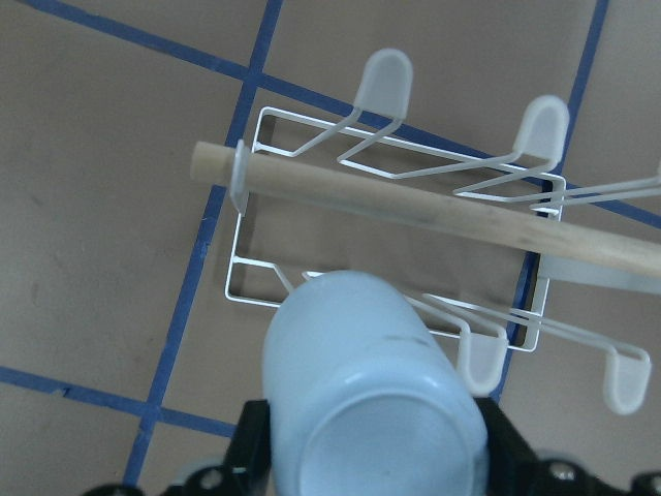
Along the optical axis, what's the offset from the cup at (368, 382) to the wooden rod at (433, 203)? Answer: Roughly 1.9 inches
Does the point at (117, 399) sit beyond the 20 inches mark from the camera? (yes/no) Answer: No
camera-to-point at (492, 38) minus camera-to-point at (433, 477)? Answer: Roughly 9.1 inches
Can you tell if the point at (620, 427) is more than 20 inches away from the camera? (yes/no) Answer: No
What's the range from the camera to the point at (454, 297)? Answer: Roughly 13.9 inches
is the camera less than 5 inches away from the point at (53, 142)
(yes/no) Answer: No
